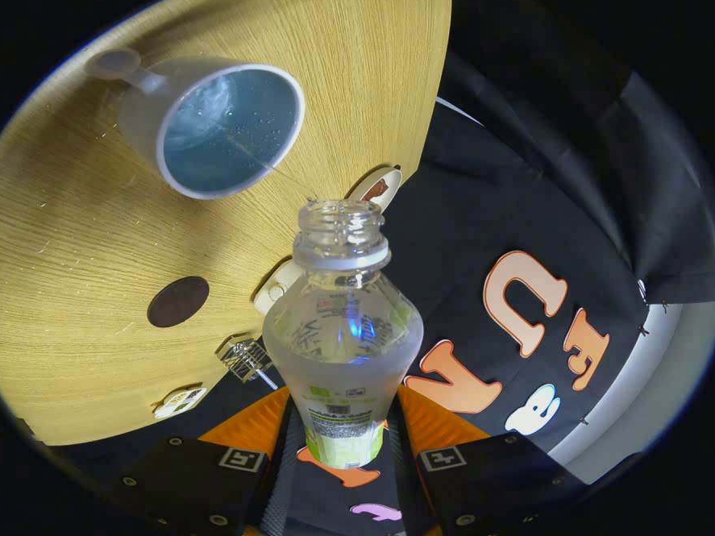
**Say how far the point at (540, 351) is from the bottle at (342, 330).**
About 89.4 cm

